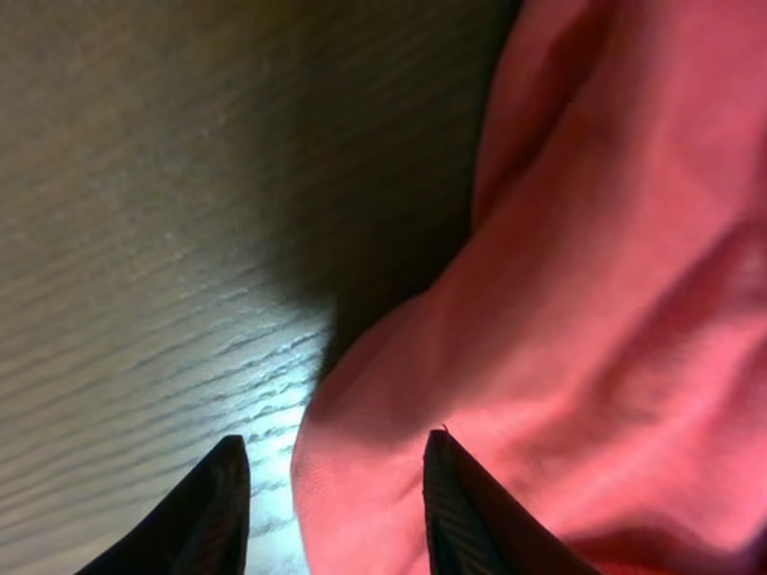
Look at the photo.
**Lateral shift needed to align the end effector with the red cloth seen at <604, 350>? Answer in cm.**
Right 5.9 centimetres

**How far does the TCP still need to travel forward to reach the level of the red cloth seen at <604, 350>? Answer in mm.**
25 millimetres

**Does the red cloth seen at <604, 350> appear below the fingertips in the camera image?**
No

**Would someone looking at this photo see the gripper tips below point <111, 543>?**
No

